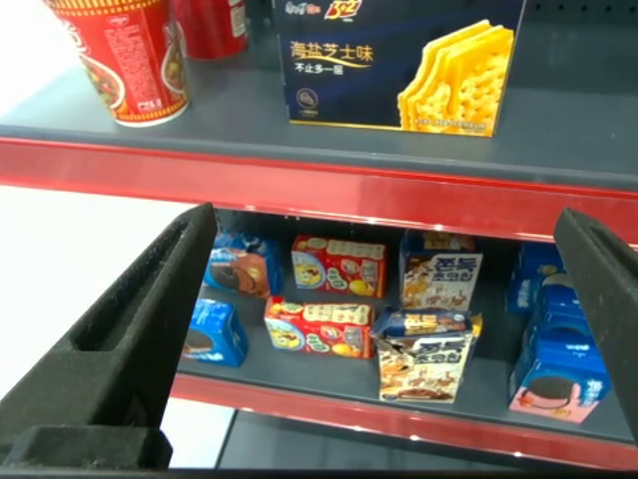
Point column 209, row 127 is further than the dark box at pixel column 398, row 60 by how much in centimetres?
It's 7.3 cm deeper.

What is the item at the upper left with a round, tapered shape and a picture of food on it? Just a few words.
A cup of instant noodles

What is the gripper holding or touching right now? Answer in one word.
Nothing

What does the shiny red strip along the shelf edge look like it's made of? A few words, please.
Glossy plastic or painted metal

